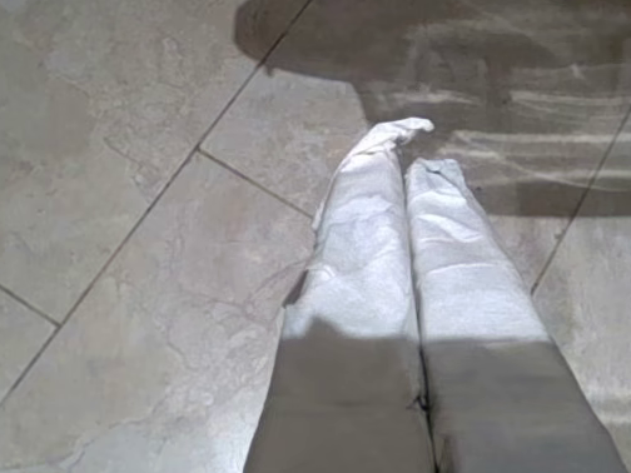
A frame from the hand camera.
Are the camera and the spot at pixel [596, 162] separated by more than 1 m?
No
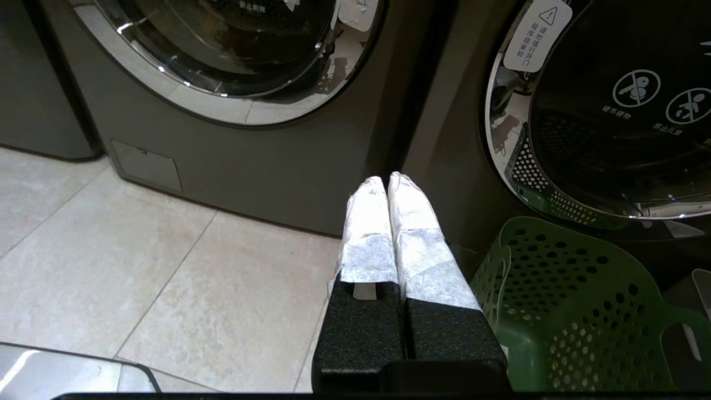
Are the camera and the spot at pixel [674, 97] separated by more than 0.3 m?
Yes
